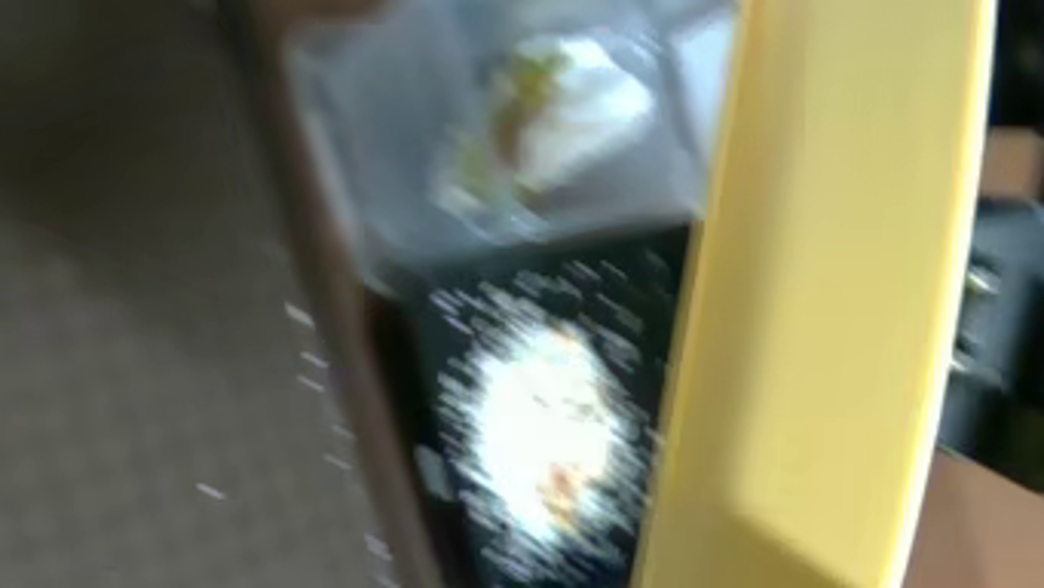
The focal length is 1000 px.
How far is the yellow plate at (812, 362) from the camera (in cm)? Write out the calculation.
Actual size: about 2.9 cm
Edge pixels: (680, 344), (942, 391)
Size in pixels = sqrt((942 - 680)^2 + (391 - 344)^2) = 266 px
Depth = focal length * actual size / size in pixels = 1000 * 2.9 / 266 = 10.9 cm
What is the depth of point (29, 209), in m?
0.386
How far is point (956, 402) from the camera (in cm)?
24.1
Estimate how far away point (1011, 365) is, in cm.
23.7
